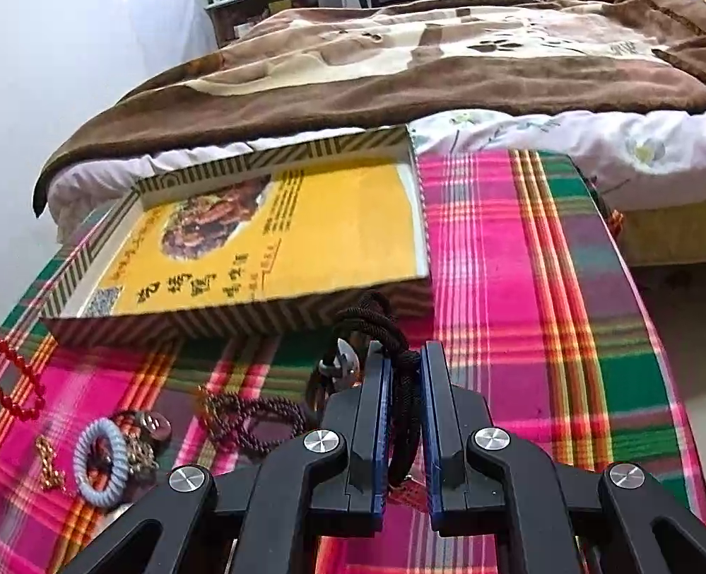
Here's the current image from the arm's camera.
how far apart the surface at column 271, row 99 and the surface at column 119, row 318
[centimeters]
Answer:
Just about 67.4 cm.
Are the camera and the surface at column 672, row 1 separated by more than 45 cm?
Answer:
Yep.
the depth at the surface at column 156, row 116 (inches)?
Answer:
32.2 in, roughly.
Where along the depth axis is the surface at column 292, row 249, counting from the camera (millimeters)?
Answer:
It's about 349 mm away.
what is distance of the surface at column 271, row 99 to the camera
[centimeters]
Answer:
About 82.2 cm.
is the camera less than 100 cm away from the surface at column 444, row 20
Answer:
Nope.
